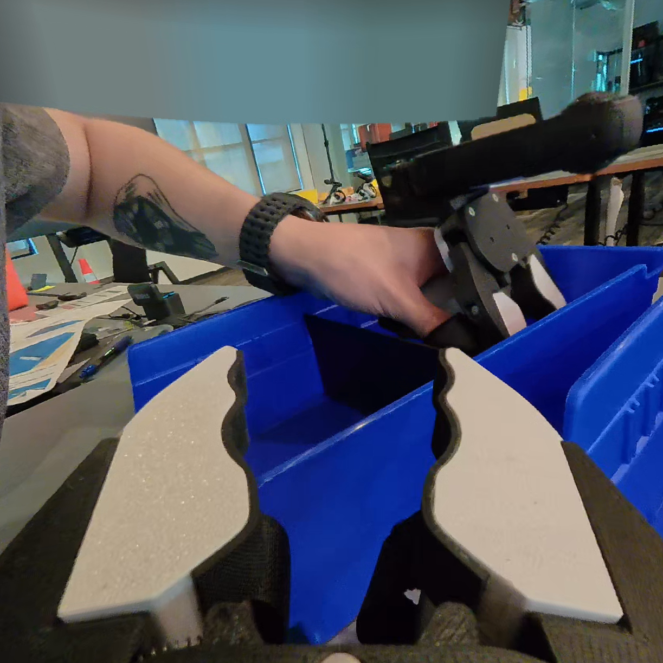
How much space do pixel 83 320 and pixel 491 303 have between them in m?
0.75

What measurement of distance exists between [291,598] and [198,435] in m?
0.09

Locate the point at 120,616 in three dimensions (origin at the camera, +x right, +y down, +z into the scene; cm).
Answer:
(-2.9, 3.9, 5.7)

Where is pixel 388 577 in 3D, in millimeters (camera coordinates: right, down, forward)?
(24, 100, 165)

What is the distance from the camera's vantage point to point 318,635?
0.16 meters

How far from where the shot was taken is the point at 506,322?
0.807 feet

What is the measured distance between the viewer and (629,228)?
7.208ft

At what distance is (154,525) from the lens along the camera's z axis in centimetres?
7.0

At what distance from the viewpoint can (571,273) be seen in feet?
1.02

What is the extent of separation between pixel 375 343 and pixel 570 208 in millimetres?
5353

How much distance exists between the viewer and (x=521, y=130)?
23.1 cm

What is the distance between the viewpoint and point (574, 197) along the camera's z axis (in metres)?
5.04

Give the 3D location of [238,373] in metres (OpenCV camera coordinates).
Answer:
(-0.025, 0.013, 0.121)

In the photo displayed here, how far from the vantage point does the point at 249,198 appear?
309 millimetres

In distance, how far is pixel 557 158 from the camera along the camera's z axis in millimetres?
224
